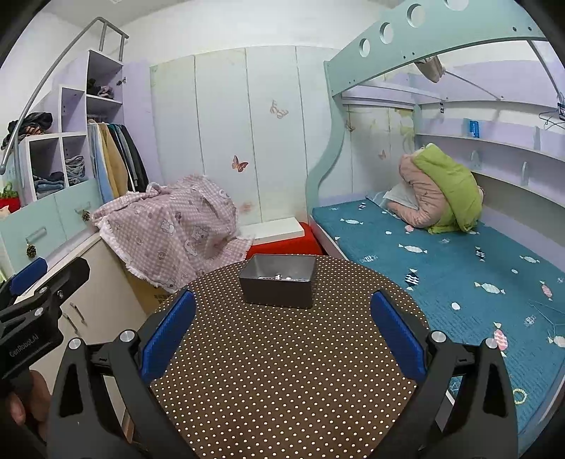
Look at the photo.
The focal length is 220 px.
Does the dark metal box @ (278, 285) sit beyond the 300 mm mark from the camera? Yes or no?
Yes

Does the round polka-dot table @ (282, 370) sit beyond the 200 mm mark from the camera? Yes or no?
Yes

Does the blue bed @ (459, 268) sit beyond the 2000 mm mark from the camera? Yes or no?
No

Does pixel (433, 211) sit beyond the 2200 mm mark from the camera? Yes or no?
No

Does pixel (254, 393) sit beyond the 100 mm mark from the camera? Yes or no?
Yes

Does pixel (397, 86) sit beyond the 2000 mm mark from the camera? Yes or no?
No

